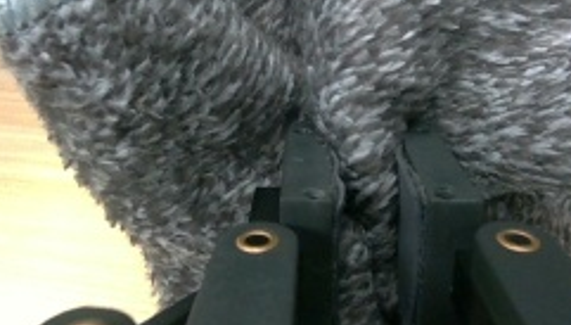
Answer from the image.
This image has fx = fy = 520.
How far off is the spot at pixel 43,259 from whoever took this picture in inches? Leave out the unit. 7.3
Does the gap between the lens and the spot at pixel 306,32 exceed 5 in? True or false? False
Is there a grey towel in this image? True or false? True
